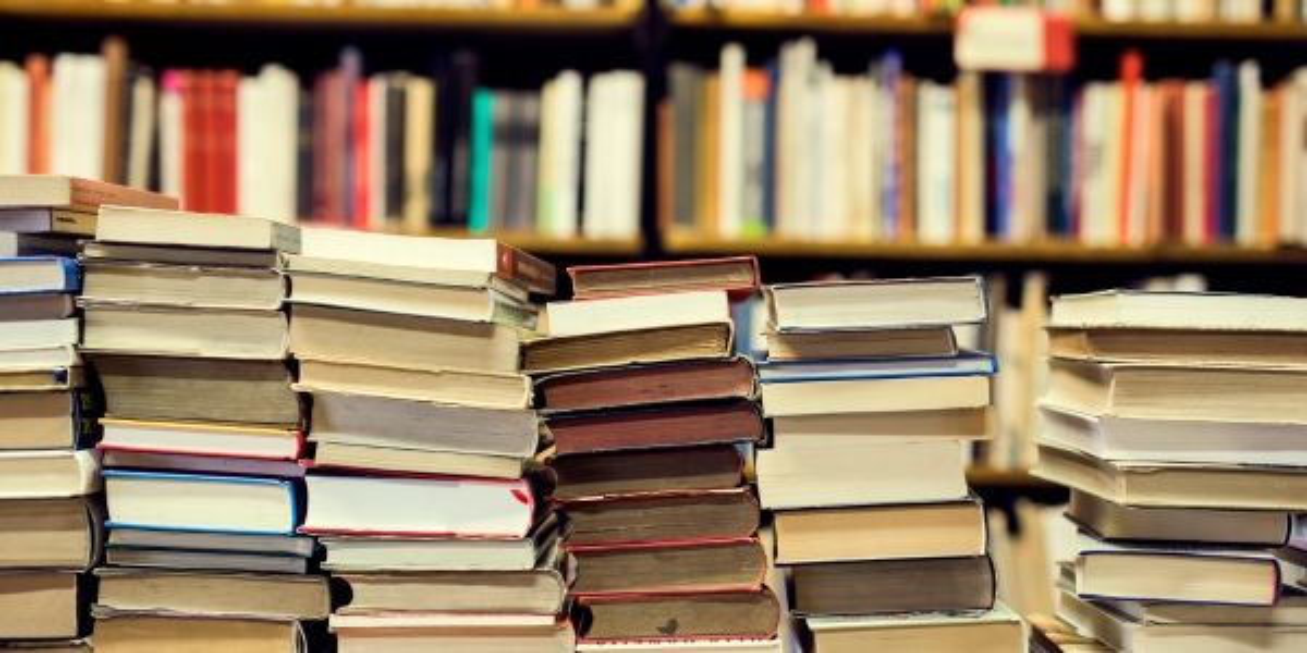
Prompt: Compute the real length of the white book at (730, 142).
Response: About 221 mm

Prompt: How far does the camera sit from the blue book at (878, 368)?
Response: About 883 mm

